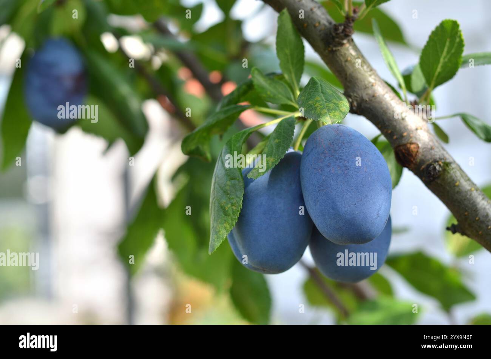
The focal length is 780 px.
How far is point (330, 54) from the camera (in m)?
0.305
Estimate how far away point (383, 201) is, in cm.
27.9
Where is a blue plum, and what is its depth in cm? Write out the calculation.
Pixel: (272, 219)
Edges: (261, 272), (287, 152)
Apparent span = sqrt((287 - 261)**2 + (272 - 152)**2) = 123 px
True span ~ 4.6 cm
Distance = focal length * true span / apparent span = 780 * 4.6 / 123 = 29.2 cm
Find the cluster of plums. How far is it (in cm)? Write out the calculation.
Pixel: (328, 204)
Edges: (235, 255), (387, 168)
Apparent span = sqrt((387 - 235)**2 + (255 - 168)**2) = 175 px
True span ~ 6.5 cm
Distance = focal length * true span / apparent span = 780 * 6.5 / 175 = 29.0 cm
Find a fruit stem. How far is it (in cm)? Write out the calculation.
Pixel: (272, 111)
Edges: (252, 108), (292, 114)
Apparent span = sqrt((292 - 252)**2 + (114 - 108)**2) = 40 px
True span ~ 1.6 cm
Distance = focal length * true span / apparent span = 780 * 1.6 / 40 = 31.2 cm
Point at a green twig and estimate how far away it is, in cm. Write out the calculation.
Pixel: (302, 134)
Edges: (294, 149), (309, 119)
Apparent span = sqrt((309 - 294)**2 + (149 - 119)**2) = 34 px
True span ~ 1.4 cm
Distance = focal length * true span / apparent span = 780 * 1.4 / 34 = 32.1 cm
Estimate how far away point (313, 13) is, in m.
0.310
